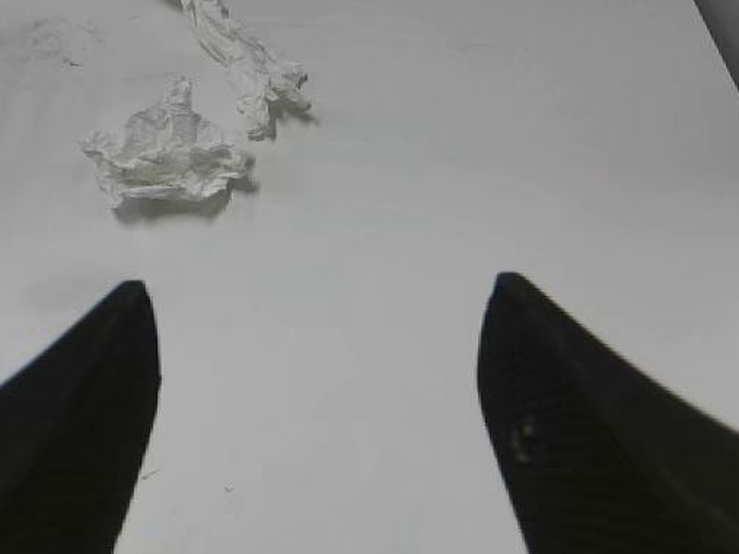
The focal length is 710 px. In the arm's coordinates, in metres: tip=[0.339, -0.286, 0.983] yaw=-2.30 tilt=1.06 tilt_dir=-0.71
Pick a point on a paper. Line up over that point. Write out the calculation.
Paper: at (174, 156)
Going straight down, the gripper lands at: (339, 547)
Gap right in the image ≈ -0.082 m
Gap up in the image ≈ 0.191 m
Image right, in the arm's axes = (cos(yaw), sin(yaw)) = (cos(-2.30), sin(-2.30)) = (-0.666, -0.746)
Image up, in the arm's axes = (-sin(yaw), cos(yaw)) = (0.746, -0.666)
Move = gap right · image right + gap up · image up = -0.082 · (-0.666, -0.746) + 0.191 · (0.746, -0.666) = (0.197, -0.066) m
Target = tip + move = (0.339, -0.286) + (0.197, -0.066) = (0.536, -0.352) m
Length of the move = √(0.197² + (-0.066)²) = 0.208 m
Lined up before the move (within 0.02 m)? 0.208 ≥ 0.02, so no
